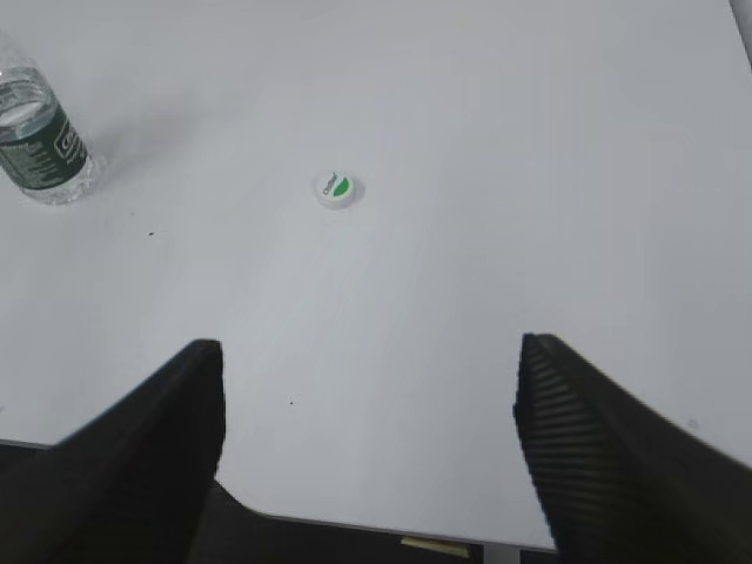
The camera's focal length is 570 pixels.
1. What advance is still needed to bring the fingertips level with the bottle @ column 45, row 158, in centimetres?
Approximately 30.9 centimetres.
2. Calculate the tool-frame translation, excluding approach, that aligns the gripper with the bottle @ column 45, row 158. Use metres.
0.225 metres left, 0.030 metres down.
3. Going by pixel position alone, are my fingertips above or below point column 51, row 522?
Above.
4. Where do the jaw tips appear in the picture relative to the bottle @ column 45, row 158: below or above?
Below.
